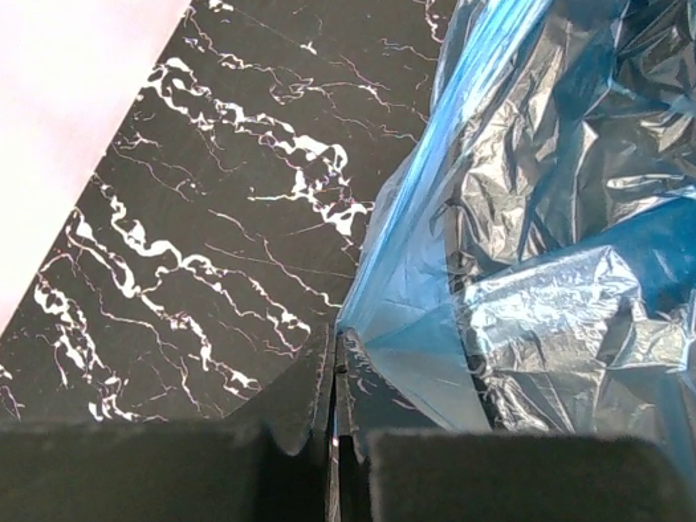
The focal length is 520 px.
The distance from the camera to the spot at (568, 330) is 27.6 centimetres.
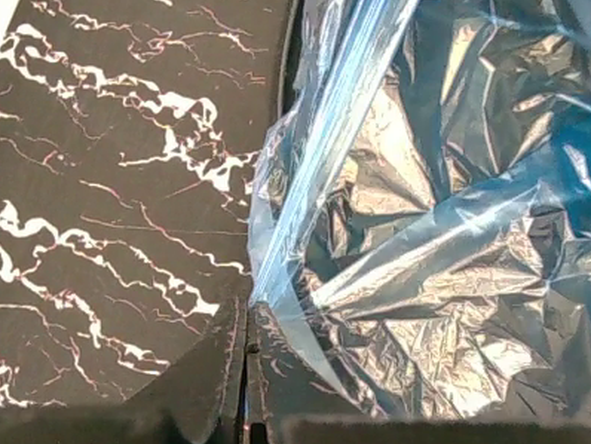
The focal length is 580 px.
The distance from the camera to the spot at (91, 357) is 46.2 centimetres.
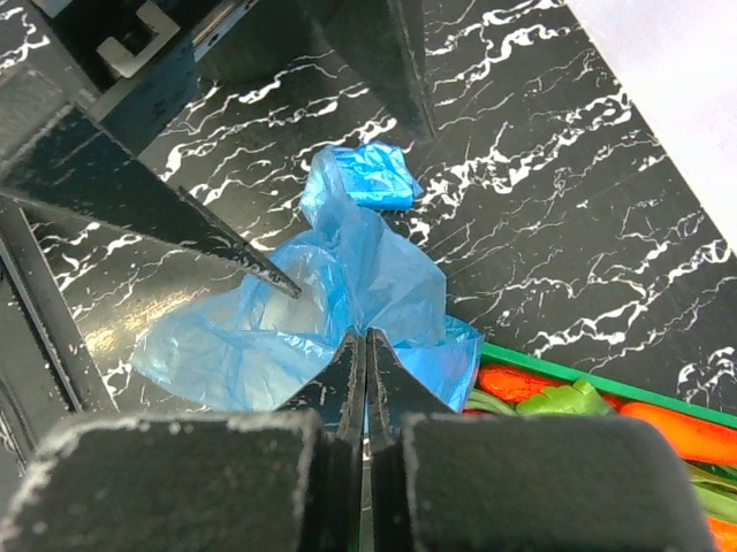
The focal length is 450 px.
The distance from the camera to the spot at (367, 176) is 48.8 centimetres.
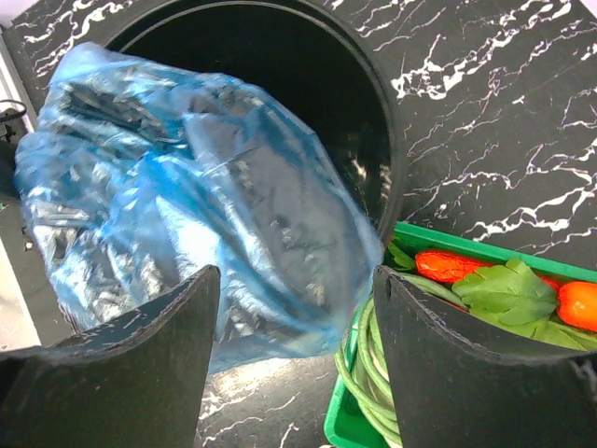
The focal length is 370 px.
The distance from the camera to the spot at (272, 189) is 20.8 centimetres.
